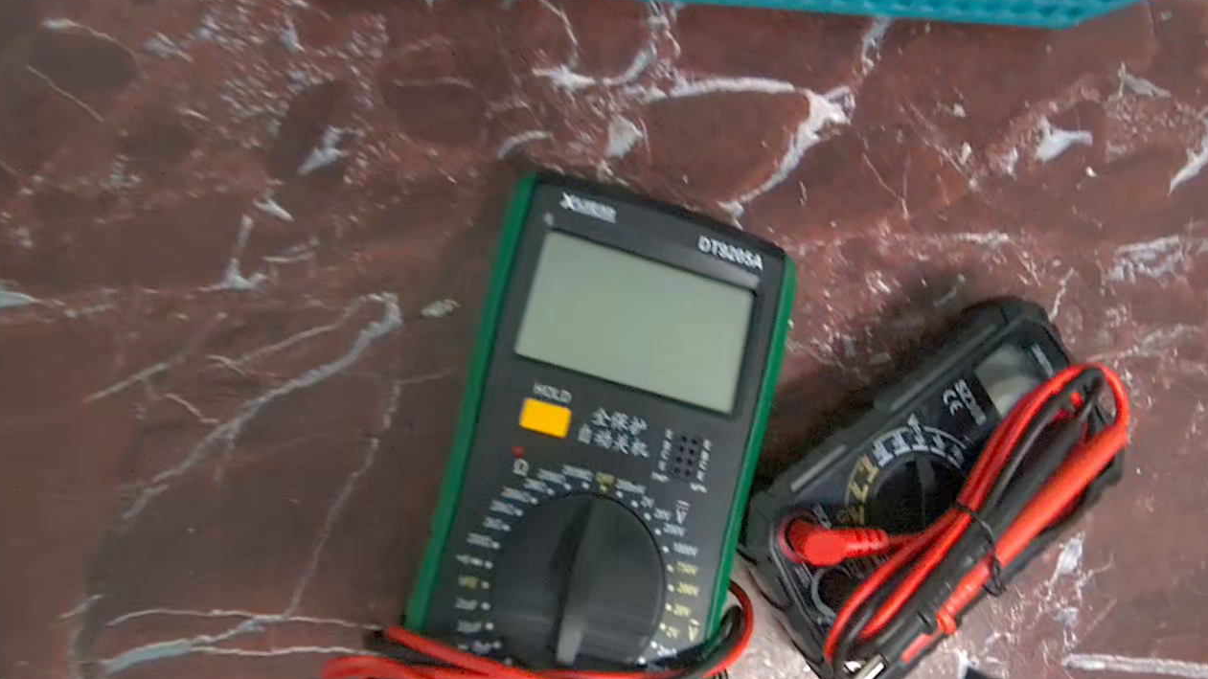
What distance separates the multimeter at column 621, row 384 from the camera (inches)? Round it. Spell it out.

seven inches

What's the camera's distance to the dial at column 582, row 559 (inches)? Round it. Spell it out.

six inches

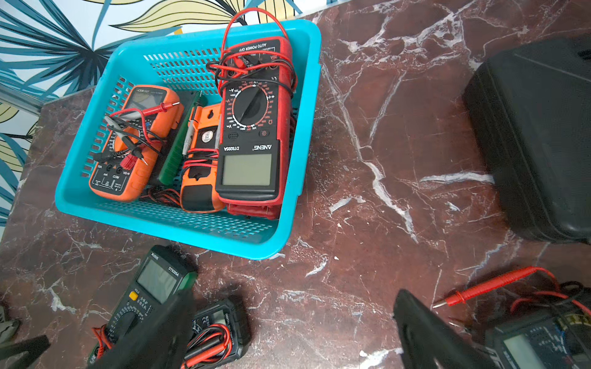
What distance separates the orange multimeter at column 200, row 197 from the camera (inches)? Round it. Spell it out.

twelve inches

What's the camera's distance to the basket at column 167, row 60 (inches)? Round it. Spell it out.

thirteen inches

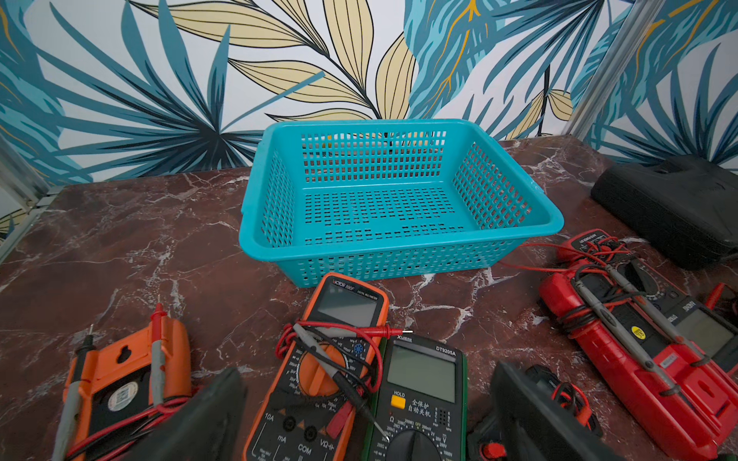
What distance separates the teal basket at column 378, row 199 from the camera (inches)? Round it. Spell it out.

eighteen inches

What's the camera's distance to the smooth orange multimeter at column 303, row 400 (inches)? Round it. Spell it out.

eight inches

